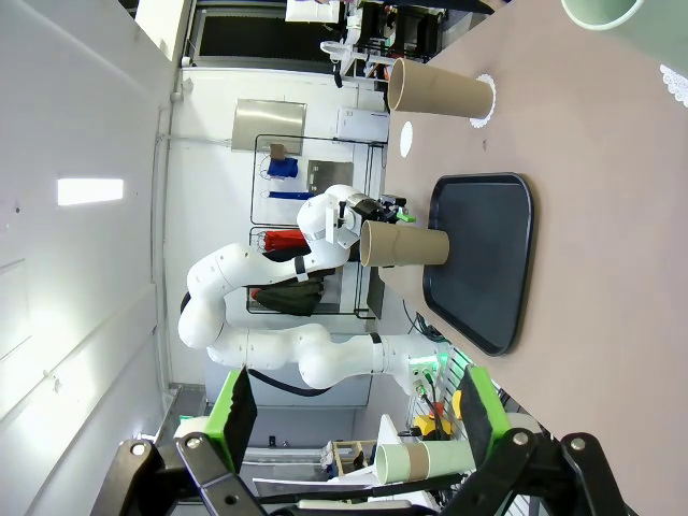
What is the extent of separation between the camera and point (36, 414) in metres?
1.65

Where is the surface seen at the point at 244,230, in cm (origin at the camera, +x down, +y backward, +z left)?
(-45.2, -426.0, 115.2)

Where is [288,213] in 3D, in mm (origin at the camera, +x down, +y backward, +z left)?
(-640, -4272, 650)

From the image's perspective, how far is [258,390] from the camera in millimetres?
4269

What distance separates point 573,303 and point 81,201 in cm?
290.6

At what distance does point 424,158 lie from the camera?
86.1 cm

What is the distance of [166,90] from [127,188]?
135.2cm

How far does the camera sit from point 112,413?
2.81m

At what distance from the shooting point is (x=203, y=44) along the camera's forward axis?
389.4 cm

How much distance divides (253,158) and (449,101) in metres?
3.90

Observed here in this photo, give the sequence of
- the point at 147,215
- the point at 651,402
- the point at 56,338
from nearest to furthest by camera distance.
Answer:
the point at 651,402 → the point at 56,338 → the point at 147,215

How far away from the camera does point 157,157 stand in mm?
3680

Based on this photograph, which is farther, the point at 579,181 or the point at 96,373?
the point at 96,373

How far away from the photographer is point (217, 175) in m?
4.12

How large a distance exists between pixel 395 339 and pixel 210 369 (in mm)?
3704

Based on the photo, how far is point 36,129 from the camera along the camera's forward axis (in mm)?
1601

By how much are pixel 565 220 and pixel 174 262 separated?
4442mm

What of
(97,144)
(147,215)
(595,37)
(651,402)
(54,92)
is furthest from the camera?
(147,215)

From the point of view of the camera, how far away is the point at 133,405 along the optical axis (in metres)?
3.31

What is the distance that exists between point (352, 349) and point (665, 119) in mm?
884

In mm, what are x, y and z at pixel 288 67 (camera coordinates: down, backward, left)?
(-2367, -4064, 677)

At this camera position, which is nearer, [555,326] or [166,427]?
[555,326]

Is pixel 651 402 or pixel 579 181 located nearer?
pixel 651 402
